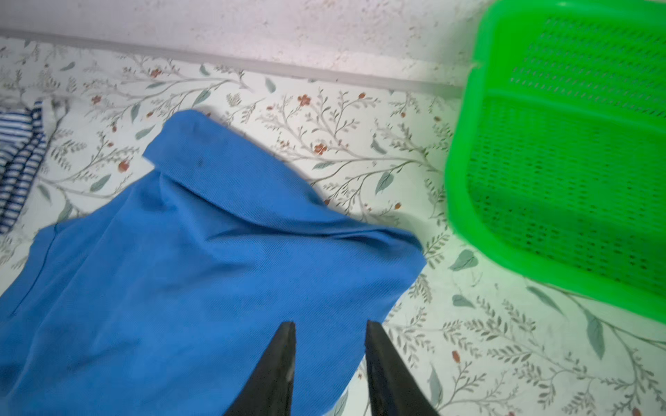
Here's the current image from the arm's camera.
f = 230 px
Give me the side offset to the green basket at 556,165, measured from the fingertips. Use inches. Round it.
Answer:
right: 10 in
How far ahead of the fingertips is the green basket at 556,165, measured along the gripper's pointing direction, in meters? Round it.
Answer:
0.20 m
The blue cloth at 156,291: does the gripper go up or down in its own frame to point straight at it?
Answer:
down
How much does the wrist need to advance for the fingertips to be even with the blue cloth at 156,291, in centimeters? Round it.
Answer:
13 cm
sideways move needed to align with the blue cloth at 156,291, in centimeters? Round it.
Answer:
left: 19 cm
